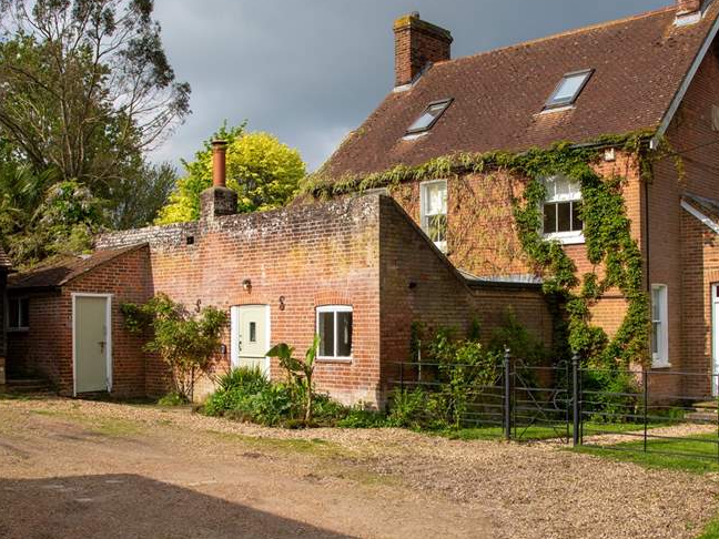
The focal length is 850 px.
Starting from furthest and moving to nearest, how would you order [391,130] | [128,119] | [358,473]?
[128,119] > [391,130] > [358,473]

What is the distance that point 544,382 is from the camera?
16.7m

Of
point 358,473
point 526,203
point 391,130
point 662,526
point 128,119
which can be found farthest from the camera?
point 128,119

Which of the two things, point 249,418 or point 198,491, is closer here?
point 198,491

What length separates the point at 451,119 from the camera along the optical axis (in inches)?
840

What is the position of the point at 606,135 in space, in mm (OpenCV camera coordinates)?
(5008, -2706, 17115)

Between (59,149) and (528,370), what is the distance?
27314mm

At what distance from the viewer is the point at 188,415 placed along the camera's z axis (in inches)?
624

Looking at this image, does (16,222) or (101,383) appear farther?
(16,222)

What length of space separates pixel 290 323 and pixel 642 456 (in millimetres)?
7256

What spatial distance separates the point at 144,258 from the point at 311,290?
5.54 m

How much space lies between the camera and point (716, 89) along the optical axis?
768 inches

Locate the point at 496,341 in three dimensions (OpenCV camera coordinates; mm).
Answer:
(2581, 1345, 15843)

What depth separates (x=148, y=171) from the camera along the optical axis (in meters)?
46.9

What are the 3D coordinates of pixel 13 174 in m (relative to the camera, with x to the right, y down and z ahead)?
(-10.32, -2.83, 25.99)

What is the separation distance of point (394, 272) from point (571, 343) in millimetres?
4943

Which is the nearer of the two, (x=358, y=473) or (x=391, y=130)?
(x=358, y=473)

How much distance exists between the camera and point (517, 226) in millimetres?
18440

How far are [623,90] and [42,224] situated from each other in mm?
16280

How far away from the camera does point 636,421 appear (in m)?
15.4

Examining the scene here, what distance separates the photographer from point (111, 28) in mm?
36841

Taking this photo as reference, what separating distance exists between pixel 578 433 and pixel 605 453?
533 mm

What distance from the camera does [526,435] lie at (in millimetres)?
13130
